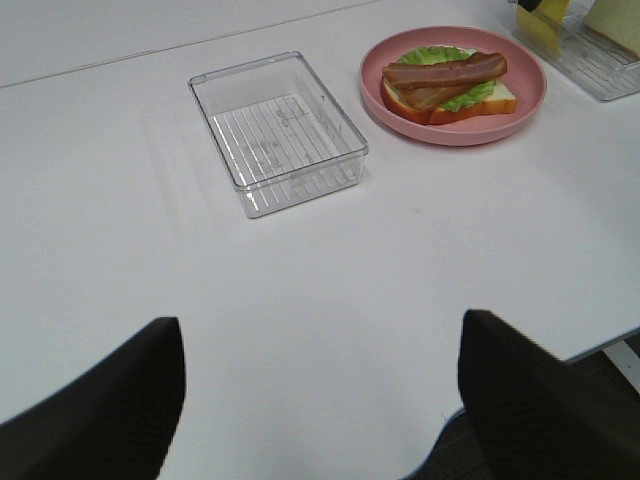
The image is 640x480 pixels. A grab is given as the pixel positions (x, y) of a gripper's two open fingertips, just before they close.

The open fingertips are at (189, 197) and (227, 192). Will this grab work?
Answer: No

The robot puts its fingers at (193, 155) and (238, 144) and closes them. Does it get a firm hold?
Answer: Yes

